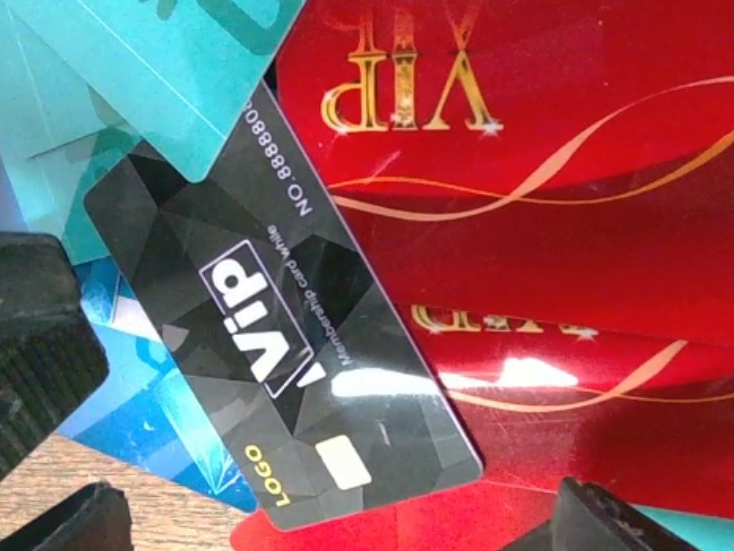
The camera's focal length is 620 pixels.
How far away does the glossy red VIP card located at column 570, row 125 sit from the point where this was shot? It's about 89 mm away.
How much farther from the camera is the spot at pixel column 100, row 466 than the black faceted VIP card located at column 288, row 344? 37 mm more distance.
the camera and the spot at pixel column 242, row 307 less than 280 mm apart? Yep.
